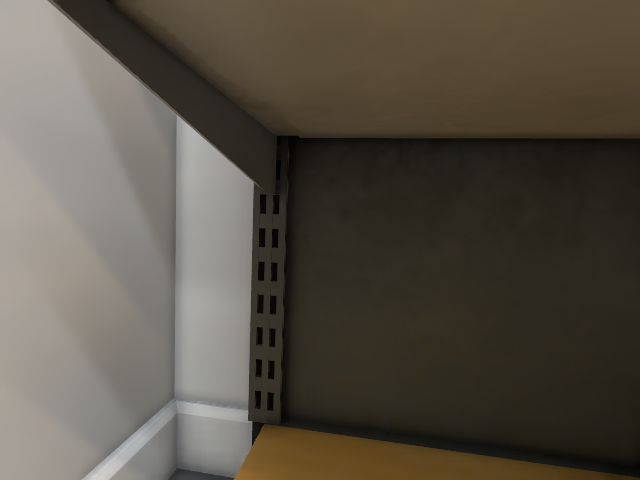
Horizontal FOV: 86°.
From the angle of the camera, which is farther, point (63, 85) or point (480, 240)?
point (480, 240)

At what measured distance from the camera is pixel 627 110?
0.859 feet

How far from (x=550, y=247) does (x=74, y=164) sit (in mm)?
494

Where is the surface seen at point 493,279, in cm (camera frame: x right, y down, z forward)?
(19.4, 4.4, 38.4)

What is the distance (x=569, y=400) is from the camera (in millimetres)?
379

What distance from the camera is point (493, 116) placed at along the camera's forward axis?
0.951ft

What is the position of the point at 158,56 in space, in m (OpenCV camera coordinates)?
(-0.086, -0.097, 0.182)

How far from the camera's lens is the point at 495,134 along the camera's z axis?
1.147 feet

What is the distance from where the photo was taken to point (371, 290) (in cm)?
40.8

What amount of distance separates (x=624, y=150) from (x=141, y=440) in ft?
2.112

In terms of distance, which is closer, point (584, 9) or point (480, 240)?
point (584, 9)

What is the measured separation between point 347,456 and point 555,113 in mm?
383

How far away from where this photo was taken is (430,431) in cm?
40.7

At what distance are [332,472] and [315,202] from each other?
28.8cm

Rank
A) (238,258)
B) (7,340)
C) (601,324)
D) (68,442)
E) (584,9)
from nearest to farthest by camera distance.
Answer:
(584,9), (7,340), (68,442), (601,324), (238,258)

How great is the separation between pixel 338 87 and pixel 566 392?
0.404 metres

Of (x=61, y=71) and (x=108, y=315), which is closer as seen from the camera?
(x=61, y=71)

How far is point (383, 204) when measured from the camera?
39.9cm

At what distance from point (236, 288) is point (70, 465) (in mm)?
251

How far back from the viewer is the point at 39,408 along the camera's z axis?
1.004ft

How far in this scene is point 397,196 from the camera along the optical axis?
1.298ft

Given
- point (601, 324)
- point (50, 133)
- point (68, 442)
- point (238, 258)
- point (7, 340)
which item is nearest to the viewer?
point (7, 340)

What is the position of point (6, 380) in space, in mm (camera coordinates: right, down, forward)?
(-253, 114, 277)
